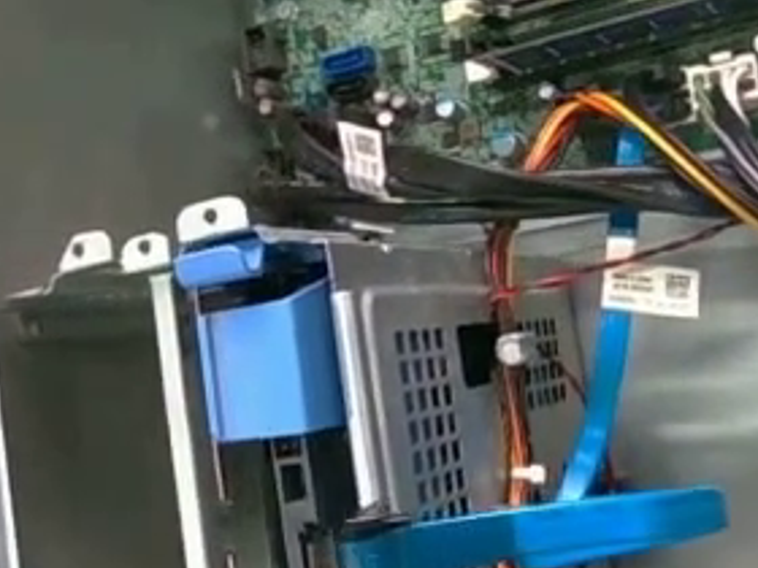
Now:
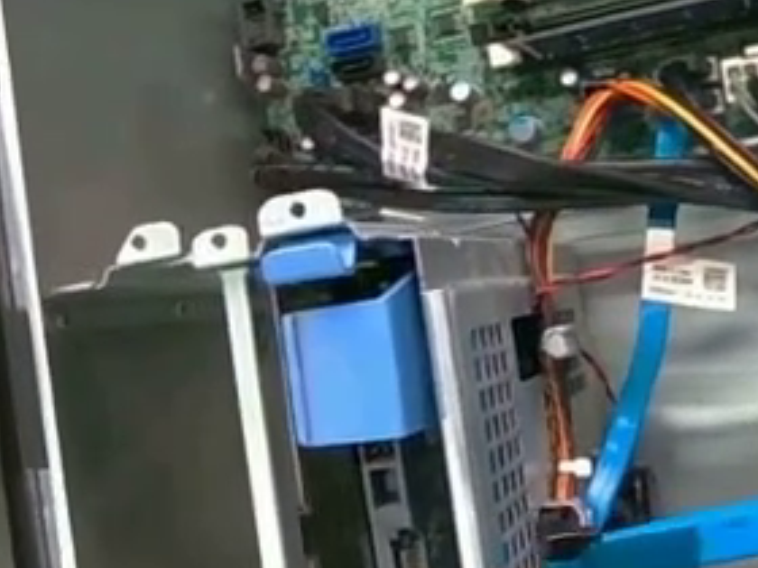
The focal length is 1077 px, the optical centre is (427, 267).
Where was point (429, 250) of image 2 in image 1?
[345, 254]
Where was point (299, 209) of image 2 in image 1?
[211, 216]
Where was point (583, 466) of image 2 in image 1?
[537, 473]
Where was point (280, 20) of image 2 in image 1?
[282, 45]
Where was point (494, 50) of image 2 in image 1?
[469, 66]
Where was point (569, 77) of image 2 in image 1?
[546, 91]
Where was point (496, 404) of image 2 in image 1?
[429, 407]
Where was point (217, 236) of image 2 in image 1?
[143, 243]
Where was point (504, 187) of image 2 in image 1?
[462, 198]
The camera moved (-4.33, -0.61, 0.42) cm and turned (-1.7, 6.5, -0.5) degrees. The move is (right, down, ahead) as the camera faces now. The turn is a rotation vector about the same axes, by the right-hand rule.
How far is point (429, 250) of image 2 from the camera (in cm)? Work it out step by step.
Match in image 1: (345, 254)
Lens distortion: small
Corrected for the turn = (345, 254) rotated by (1.7, -6.5, 0.5) degrees = (221, 220)
Disparity in x = 221 - 429 = -208 px
Pixels from centre = 221 - 427 = -206 px
Depth = (focal length * move right - pixels from centre * move ahead) / disparity = (1077 * (-4.33) - (-206) * 0.42) / (-208) = (-4663.41 - (-86.52)) / (-208) = -4576.89 / (-208) = 22.0 cm
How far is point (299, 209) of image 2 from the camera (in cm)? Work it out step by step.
Match in image 1: (211, 216)
Lens distortion: small
Corrected for the turn = (211, 216) rotated by (1.7, -6.5, 0.5) degrees = (80, 179)
Disparity in x = 80 - 299 = -219 px
Pixels from centre = 80 - 427 = -347 px
Depth = (focal length * move right - pixels from centre * move ahead) / disparity = (1077 * (-4.33) - (-347) * 0.42) / (-219) = (-4663.41 - (-145.74)) / (-219) = -4517.67 / (-219) = 20.6 cm
